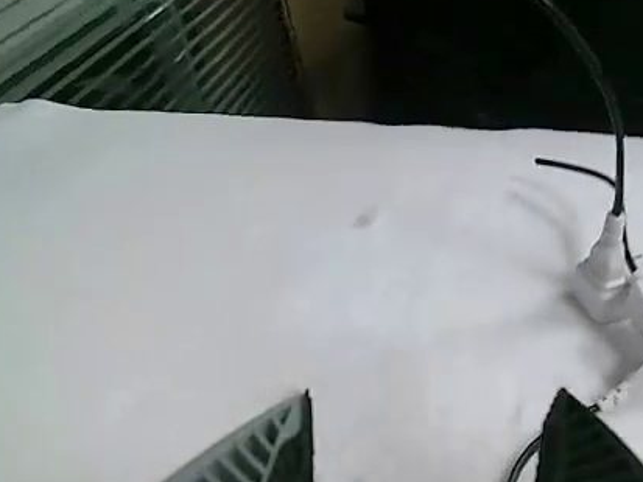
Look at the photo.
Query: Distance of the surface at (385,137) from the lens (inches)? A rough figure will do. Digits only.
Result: 21
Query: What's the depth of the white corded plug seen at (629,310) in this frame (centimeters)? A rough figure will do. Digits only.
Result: 33
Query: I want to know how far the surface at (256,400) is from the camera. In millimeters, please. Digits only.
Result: 341
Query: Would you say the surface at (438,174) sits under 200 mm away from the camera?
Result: No
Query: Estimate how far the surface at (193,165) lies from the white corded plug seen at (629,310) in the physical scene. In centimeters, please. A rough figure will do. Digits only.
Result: 32
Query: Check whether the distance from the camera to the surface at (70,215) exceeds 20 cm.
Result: Yes
